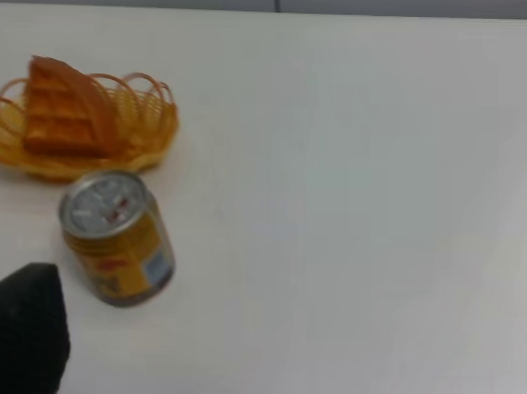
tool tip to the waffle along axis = 15.3 inches
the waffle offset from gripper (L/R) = 8.0 inches to the left
